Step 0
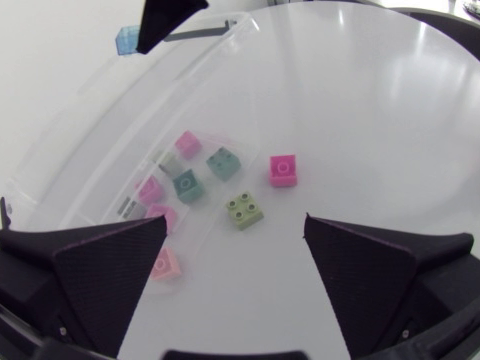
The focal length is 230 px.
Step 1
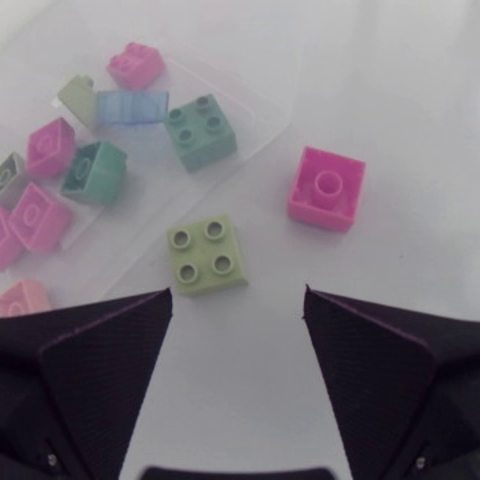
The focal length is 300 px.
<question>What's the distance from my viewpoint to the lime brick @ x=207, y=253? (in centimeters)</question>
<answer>13.4 centimetres.</answer>
